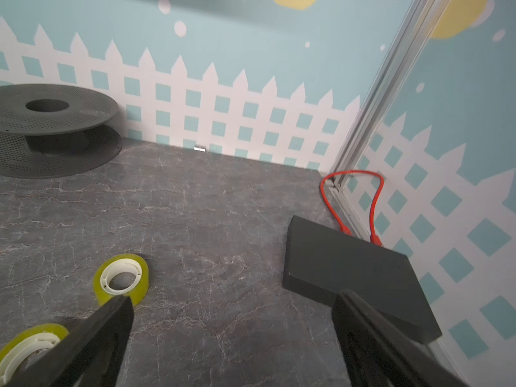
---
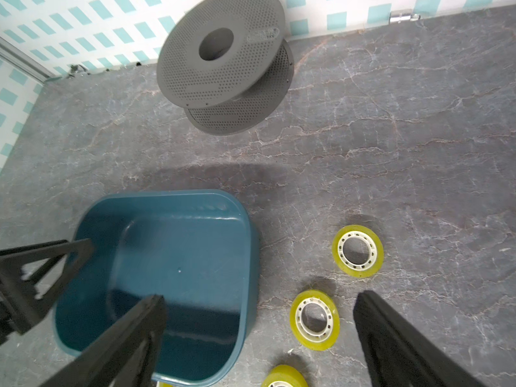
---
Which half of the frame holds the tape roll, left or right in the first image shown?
Left.
